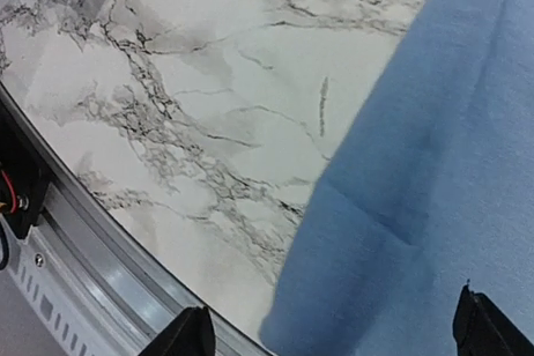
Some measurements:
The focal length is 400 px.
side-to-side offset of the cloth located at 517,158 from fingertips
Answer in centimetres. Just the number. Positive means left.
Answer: -8.5
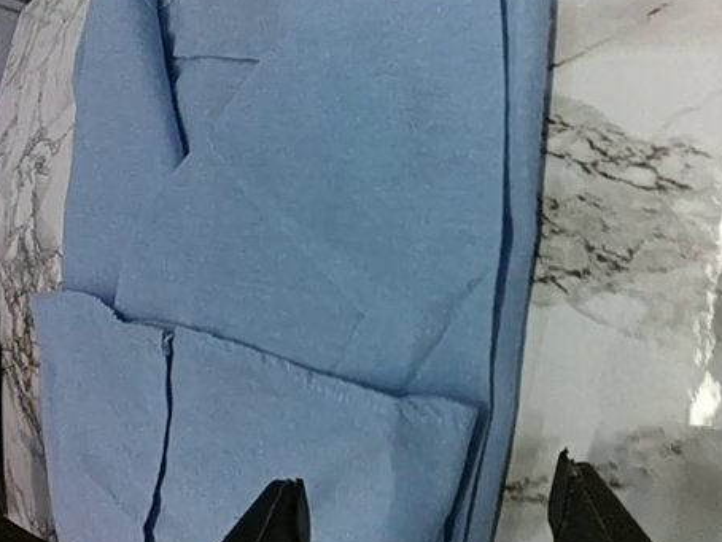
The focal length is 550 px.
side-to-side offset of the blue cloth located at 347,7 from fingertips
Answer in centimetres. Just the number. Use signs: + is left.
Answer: 1.9
